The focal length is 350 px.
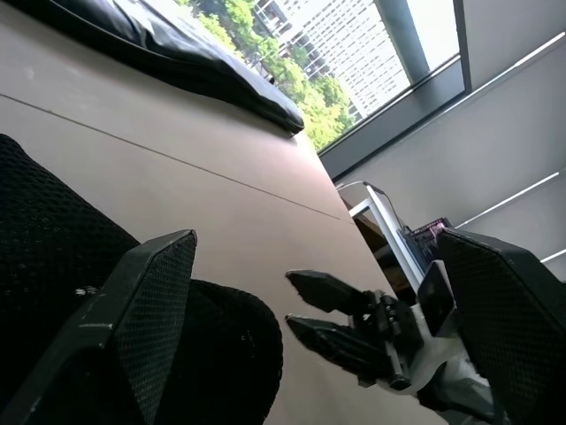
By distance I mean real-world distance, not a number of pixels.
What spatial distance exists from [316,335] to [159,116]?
0.832 feet

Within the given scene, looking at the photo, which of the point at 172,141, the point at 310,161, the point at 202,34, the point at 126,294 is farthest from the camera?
the point at 310,161

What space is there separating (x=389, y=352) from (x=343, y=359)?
0.124 feet

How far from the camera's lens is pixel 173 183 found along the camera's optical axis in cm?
29.7

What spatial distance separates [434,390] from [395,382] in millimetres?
50

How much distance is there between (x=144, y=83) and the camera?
0.354 metres

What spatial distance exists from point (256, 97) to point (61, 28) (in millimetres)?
316

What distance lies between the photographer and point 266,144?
0.587 meters

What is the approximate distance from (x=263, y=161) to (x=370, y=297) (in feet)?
0.977

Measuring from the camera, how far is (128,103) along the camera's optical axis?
1.009 ft

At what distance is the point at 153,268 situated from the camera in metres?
0.074

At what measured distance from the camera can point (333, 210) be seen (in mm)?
712

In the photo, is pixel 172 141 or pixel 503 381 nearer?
pixel 503 381

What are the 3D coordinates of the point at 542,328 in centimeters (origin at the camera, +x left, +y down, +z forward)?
(-4.6, 2.0, 6.1)

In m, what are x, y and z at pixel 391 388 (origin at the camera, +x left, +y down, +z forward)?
(-0.077, 0.124, 0.251)

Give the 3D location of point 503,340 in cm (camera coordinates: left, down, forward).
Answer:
(-4.6, 2.6, 7.2)

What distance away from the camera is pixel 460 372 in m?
0.268

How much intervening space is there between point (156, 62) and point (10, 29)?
0.136 metres

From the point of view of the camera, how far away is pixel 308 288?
0.298 metres

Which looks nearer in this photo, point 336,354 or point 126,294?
point 126,294

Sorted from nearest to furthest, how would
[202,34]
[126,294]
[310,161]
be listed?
[126,294] < [202,34] < [310,161]

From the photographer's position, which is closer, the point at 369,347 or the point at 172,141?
the point at 369,347

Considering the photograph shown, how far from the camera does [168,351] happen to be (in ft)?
0.270
